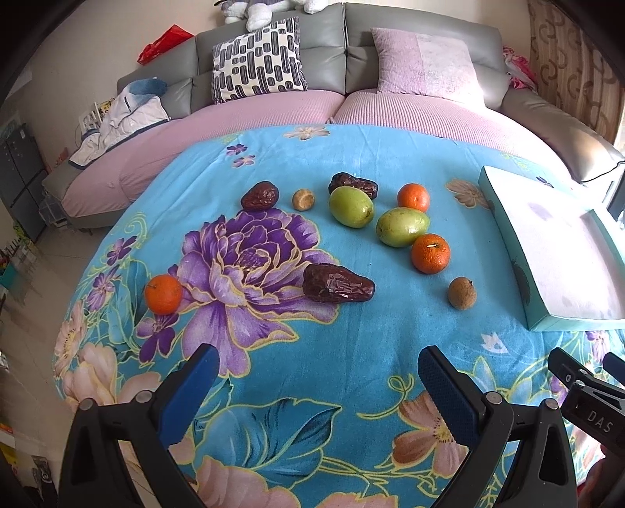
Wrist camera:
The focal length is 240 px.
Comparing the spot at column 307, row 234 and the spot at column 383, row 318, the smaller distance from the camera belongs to the spot at column 383, row 318.
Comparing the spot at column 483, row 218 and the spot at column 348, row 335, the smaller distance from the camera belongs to the spot at column 348, row 335.
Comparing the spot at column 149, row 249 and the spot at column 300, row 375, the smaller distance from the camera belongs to the spot at column 300, row 375.
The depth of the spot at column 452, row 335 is 0.158 m.
